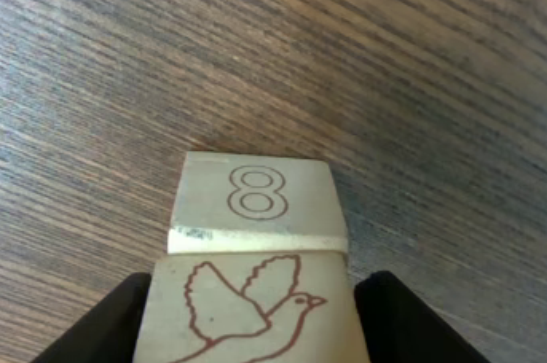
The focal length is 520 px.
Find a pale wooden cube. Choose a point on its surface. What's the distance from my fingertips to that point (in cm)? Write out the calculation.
Where the fingertips would meet: pixel (260, 300), depth ≈ 9.5 cm
Pale wooden cube: pixel (252, 336), depth ≈ 7.0 cm
Ahead = object depth − fingertip depth = 7.0 − 9.5 = -2.5 cm
Right of the fingertips ≈ -0.1 cm
Down from the fingertips ≈ -0.4 cm
Distance = √(ahead² + right² + down²) = √((-2.5)² + (-0.1)² + (-0.4)²) = 2.5 cm
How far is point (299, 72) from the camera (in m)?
0.106
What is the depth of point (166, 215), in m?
0.120
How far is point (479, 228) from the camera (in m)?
0.123
